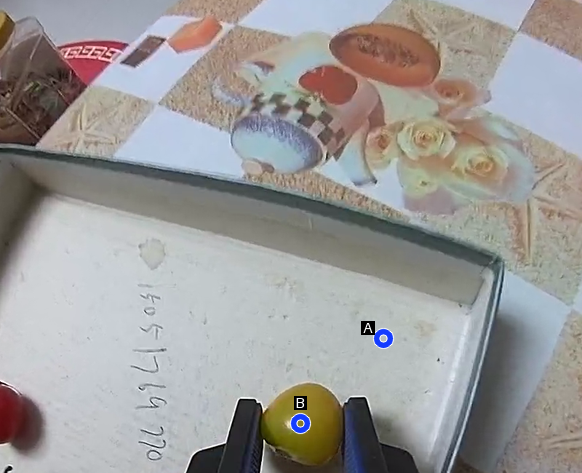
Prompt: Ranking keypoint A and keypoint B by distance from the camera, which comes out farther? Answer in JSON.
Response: {"answer": "keypoint A"}

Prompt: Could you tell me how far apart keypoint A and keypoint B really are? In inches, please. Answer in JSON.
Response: {"answer_in": 1.8}

